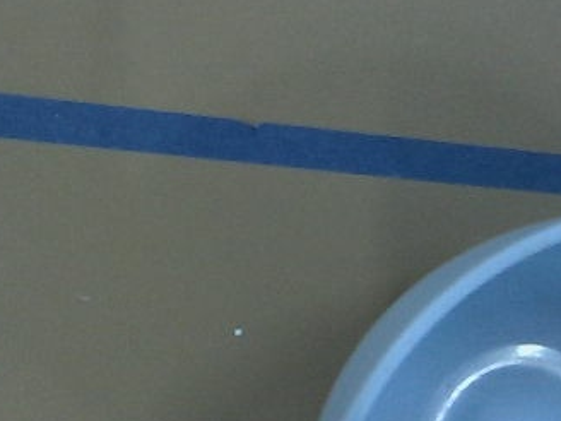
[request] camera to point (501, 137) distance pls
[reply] Roughly 20.1 cm from the viewpoint.
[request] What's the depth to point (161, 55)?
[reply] Point (161, 55) sits about 18.3 cm away.
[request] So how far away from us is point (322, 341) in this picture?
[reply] It's about 20.0 cm away.
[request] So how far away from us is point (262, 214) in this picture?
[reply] 19.1 cm or so.
